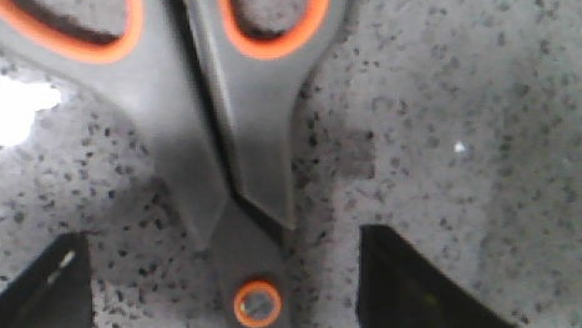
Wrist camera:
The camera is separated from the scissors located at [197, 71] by 129 mm.
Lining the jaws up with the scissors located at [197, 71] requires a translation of 6 mm left and 33 mm up.
